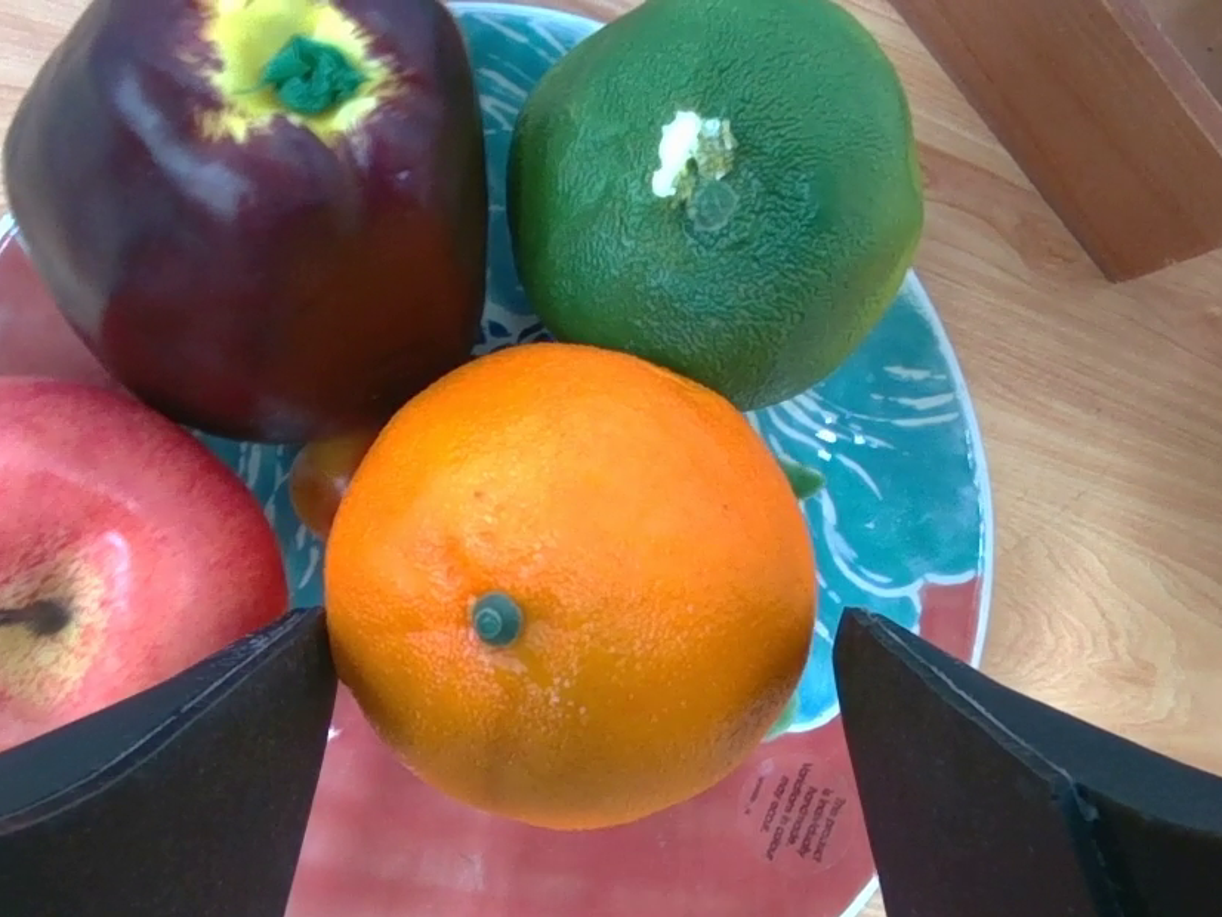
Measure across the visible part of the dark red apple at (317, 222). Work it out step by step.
True size ≈ 6.5 cm
Endpoints: (17, 222), (484, 222)
Size in pixels = 484 - 17 = 467 px
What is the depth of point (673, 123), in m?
0.146
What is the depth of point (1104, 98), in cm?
19.9
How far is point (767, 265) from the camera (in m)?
0.151
